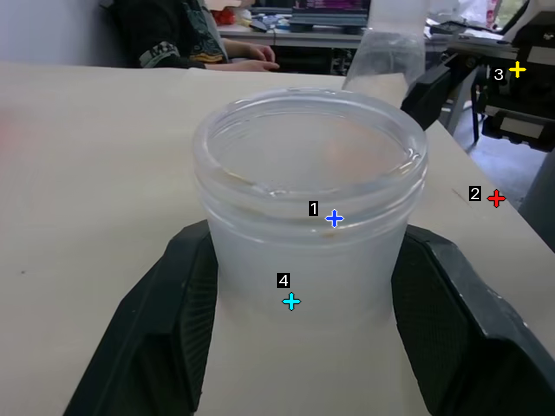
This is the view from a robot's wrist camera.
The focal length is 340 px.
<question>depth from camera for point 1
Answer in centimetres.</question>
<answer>~6 cm</answer>
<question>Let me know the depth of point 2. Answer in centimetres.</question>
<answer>~31 cm</answer>
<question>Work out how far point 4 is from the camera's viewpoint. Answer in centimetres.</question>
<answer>~8 cm</answer>
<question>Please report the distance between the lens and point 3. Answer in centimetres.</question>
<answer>~17 cm</answer>
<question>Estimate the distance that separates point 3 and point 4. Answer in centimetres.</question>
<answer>~18 cm</answer>
